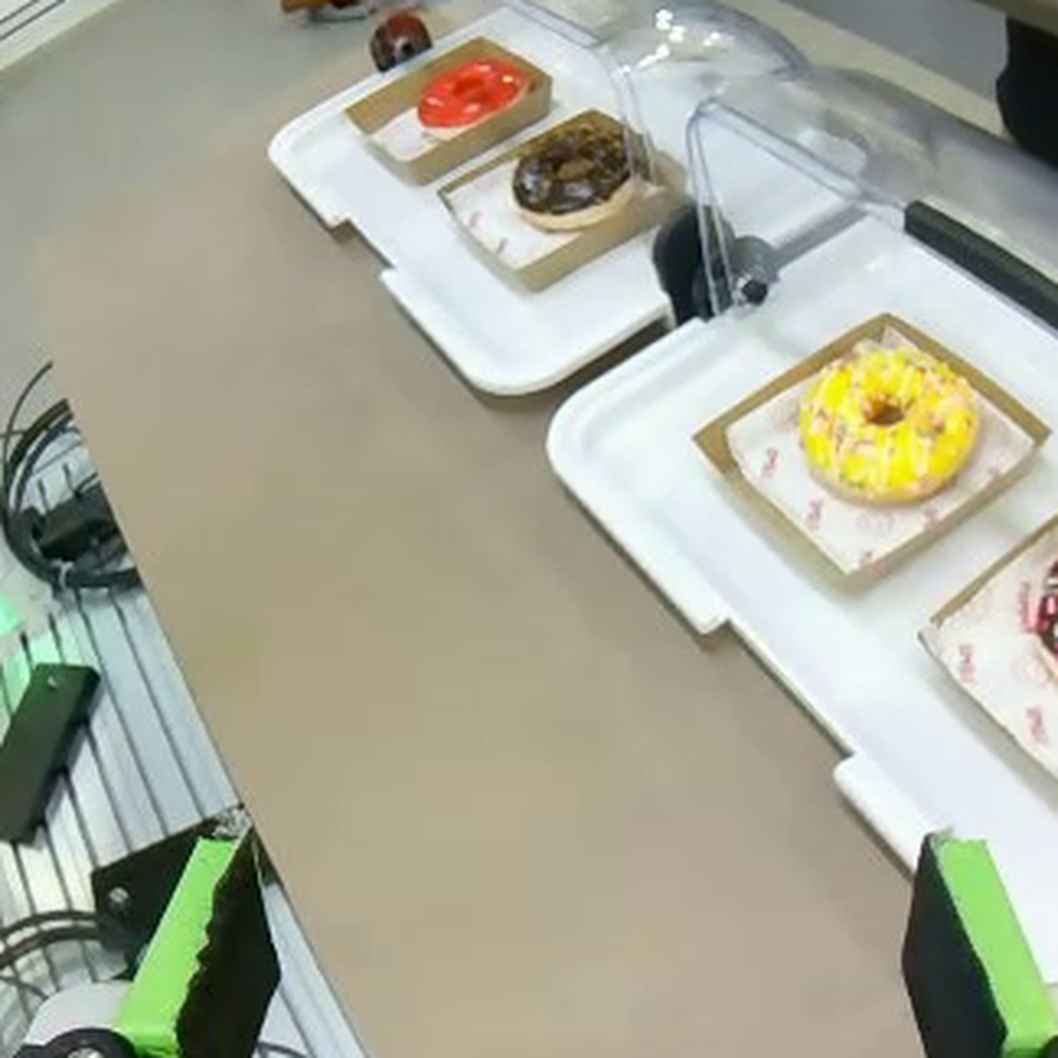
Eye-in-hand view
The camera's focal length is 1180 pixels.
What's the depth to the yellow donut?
0.618 m or so.

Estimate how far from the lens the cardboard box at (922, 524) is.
0.574 m or so.

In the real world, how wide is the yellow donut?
Roughly 0.094 m.

